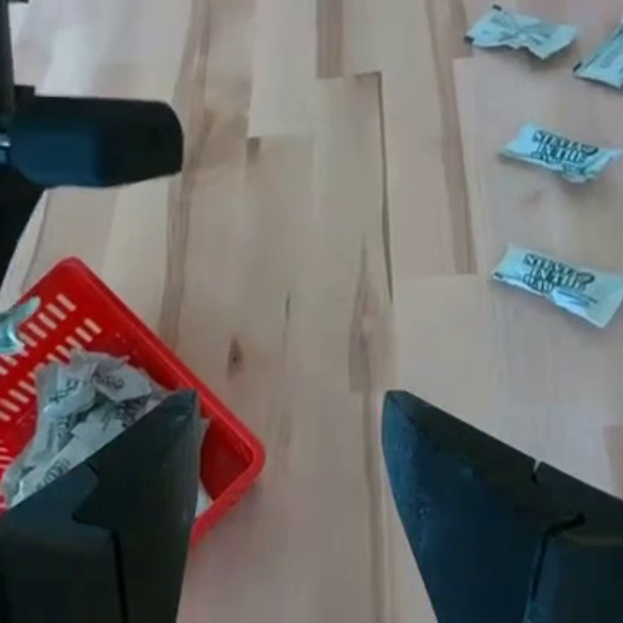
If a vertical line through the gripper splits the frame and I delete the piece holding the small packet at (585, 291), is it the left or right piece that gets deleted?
right
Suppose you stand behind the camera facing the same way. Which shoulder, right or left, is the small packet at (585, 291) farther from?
left
